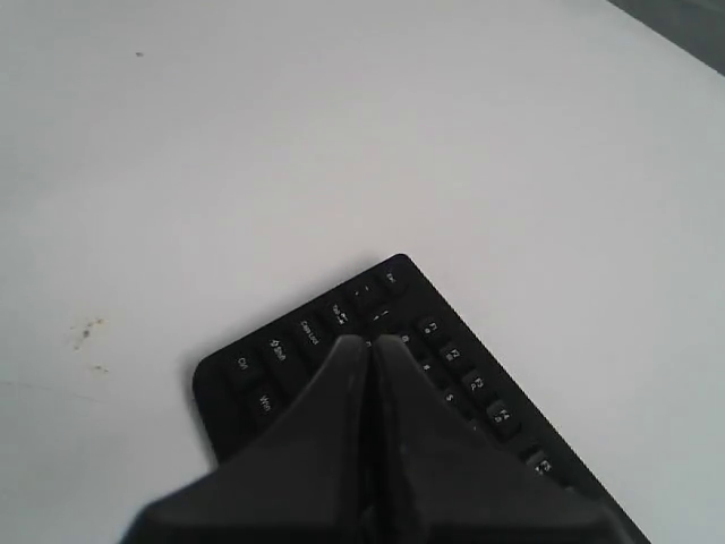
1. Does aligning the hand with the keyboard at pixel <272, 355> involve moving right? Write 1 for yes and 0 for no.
0
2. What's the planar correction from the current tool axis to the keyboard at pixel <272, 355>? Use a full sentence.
In the gripper's own frame, pointing the fingers straight at the keyboard at pixel <272, 355> calls for a shift of 47 mm to the left and 82 mm down.
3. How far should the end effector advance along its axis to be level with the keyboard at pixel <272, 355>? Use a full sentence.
The forward offset of the keyboard at pixel <272, 355> from the gripper's fingertips along the tool axis is 156 mm.
